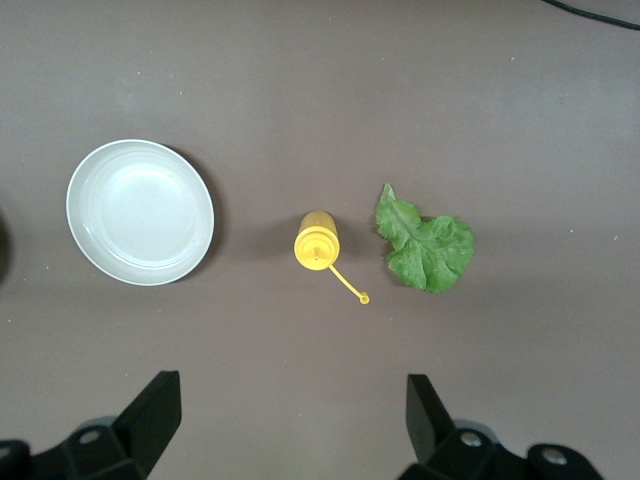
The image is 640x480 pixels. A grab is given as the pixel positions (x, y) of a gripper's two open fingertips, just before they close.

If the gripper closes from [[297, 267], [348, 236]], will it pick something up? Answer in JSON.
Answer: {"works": true}

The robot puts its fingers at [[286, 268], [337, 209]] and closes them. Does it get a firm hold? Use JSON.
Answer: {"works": true}

